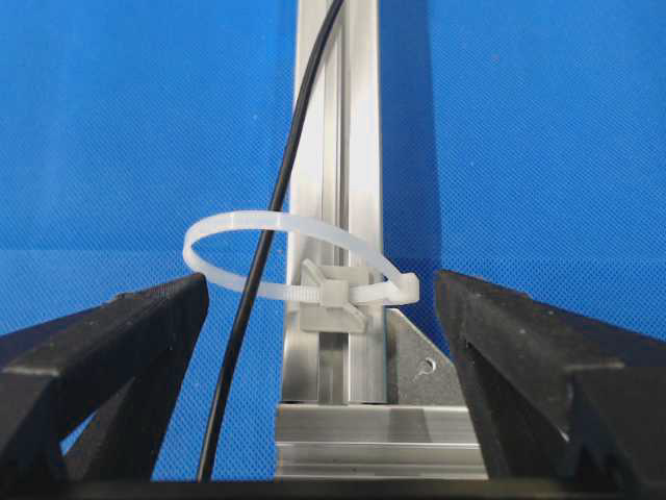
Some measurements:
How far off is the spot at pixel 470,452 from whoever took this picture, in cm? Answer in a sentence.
The scene depth at the spot at pixel 470,452 is 18.6 centimeters.
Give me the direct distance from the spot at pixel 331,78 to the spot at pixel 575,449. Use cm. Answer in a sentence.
distance from the spot at pixel 331,78 to the spot at pixel 575,449 is roughly 18.1 centimeters
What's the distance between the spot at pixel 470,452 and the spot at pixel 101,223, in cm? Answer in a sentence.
As the crow flies, the spot at pixel 470,452 to the spot at pixel 101,223 is 15.2 centimeters.
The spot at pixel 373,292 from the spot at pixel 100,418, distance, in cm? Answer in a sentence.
The straight-line distance between the spot at pixel 373,292 and the spot at pixel 100,418 is 9.7 centimeters.
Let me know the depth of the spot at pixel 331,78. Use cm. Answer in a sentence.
Looking through the camera, the spot at pixel 331,78 is about 24.0 centimeters away.
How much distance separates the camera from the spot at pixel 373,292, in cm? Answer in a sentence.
In this image, the depth of the spot at pixel 373,292 is roughly 19.4 centimeters.
